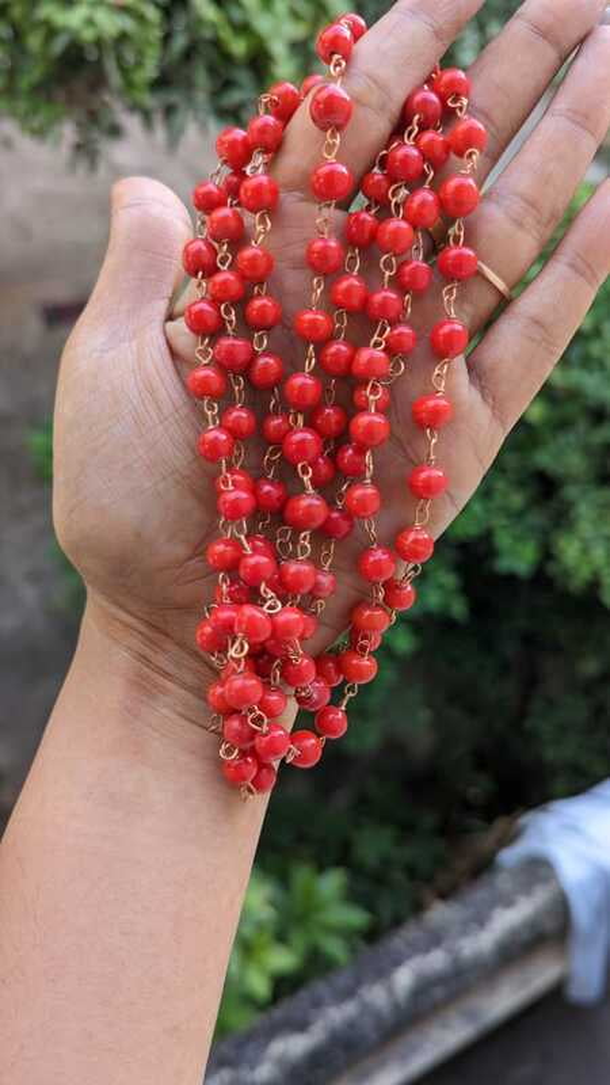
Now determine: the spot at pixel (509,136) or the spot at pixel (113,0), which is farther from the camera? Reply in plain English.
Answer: Between the spot at pixel (509,136) and the spot at pixel (113,0), the greater distance from the camera belongs to the spot at pixel (113,0).
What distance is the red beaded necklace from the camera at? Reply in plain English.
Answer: From the lens, the red beaded necklace is about 336 millimetres away.
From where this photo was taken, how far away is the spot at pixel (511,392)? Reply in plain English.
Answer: From where the picture was taken, the spot at pixel (511,392) is about 366 millimetres away.
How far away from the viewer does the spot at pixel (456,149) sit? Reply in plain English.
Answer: From the viewpoint of this photo, the spot at pixel (456,149) is 337 millimetres away.
